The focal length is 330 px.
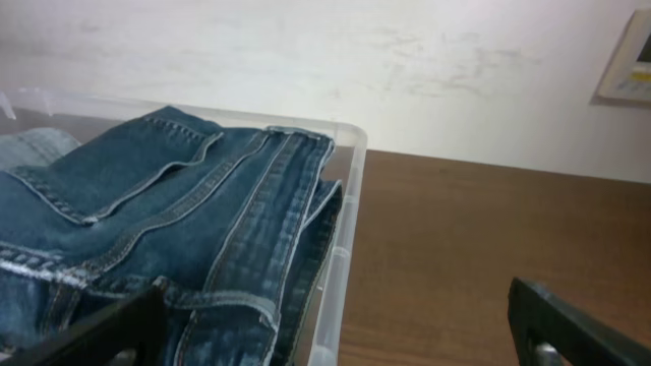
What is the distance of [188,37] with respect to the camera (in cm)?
58.5

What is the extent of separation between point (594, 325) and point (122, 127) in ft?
1.10

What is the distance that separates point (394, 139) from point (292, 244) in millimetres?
466

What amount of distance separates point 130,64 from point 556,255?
2.473ft

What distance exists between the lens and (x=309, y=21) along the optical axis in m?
0.54

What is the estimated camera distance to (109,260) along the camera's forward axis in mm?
157

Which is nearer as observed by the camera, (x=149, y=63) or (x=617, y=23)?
(x=617, y=23)

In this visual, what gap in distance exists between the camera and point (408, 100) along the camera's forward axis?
1.911 ft

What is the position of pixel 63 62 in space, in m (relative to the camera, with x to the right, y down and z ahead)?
(-0.507, -0.234, 0.640)

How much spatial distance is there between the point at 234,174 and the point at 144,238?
0.08 m

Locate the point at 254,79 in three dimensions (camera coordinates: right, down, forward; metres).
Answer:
(-0.124, -0.187, 0.605)

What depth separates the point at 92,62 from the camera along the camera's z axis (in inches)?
24.89

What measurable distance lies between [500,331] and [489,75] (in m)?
0.41

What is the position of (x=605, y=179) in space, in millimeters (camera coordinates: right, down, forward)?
(515, -4, 594)

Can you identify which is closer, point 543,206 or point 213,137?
point 213,137

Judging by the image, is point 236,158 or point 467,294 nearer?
point 236,158

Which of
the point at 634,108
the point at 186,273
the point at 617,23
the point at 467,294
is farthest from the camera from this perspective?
the point at 634,108

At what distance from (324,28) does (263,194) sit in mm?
418

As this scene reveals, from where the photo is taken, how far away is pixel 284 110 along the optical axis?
2.050ft

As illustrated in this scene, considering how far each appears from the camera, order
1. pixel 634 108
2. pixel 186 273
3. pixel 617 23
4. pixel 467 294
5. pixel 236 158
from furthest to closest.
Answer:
1. pixel 634 108
2. pixel 617 23
3. pixel 467 294
4. pixel 236 158
5. pixel 186 273

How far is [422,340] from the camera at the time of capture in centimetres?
28.0

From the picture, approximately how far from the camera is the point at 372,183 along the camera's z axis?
51.5 cm

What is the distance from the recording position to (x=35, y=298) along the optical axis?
141mm
